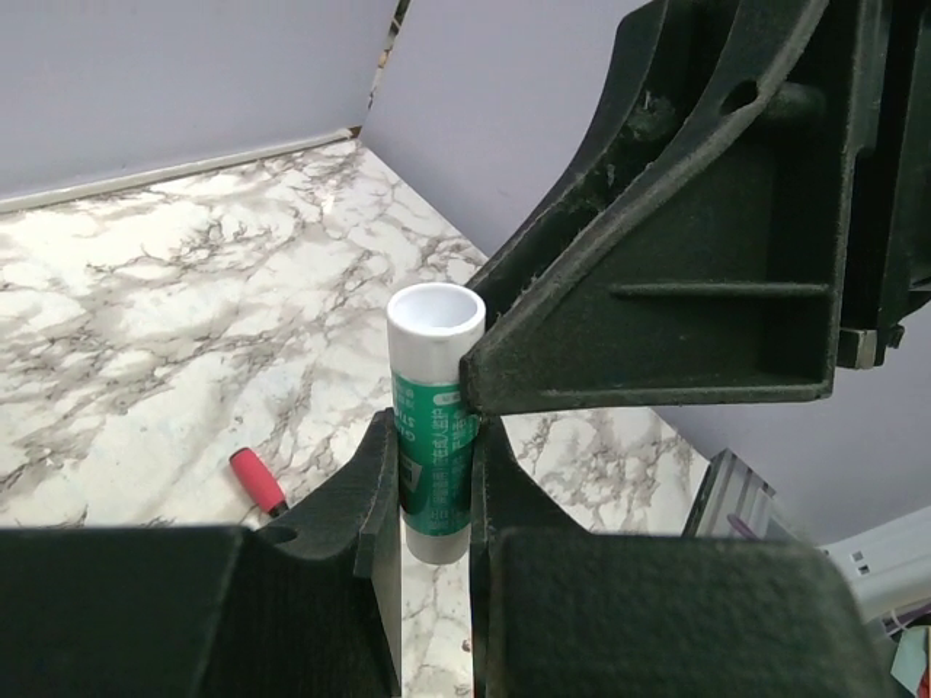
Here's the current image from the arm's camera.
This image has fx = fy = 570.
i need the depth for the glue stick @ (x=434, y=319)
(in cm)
11.4
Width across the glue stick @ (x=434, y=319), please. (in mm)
17
